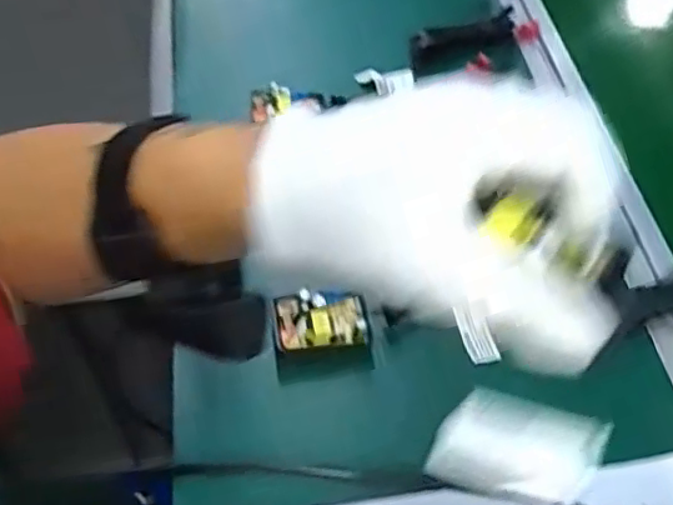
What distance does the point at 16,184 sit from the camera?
0.309 metres

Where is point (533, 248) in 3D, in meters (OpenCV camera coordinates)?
(0.060, -0.001, 0.218)

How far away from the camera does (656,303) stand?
0.458 m

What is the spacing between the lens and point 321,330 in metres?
0.414

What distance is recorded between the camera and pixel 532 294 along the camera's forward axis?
0.702 feet

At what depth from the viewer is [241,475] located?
1.202 feet

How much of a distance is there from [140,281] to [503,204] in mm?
160

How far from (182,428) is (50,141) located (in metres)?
0.188

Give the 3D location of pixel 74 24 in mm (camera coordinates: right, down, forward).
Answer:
(-260, -223, 727)

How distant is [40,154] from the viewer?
30.5 centimetres

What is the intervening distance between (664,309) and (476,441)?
284 mm

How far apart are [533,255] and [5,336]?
0.221 m

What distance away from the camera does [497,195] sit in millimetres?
225

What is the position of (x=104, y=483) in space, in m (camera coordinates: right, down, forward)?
(-0.228, 0.227, 0.675)

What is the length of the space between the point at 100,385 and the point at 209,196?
273 mm

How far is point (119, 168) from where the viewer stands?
0.278 meters

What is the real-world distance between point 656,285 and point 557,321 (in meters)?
0.291

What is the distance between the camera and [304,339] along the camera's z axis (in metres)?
0.415
